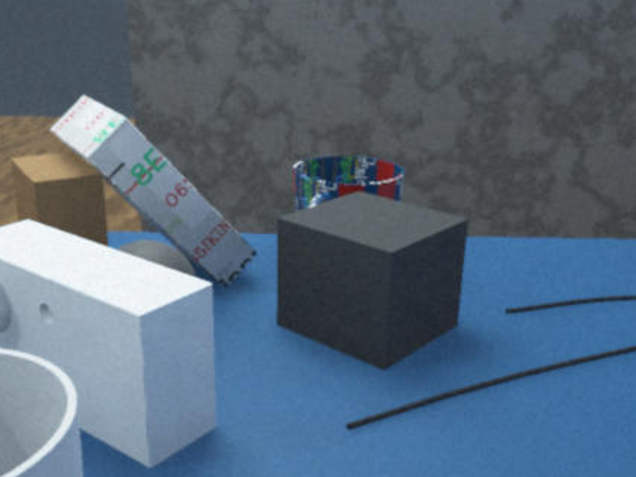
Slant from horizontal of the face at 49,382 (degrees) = 89
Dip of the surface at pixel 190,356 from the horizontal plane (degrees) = 90
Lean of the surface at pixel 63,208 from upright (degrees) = 0
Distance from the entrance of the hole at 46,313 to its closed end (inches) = 0.2
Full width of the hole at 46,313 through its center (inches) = 0.4
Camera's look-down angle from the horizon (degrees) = 20
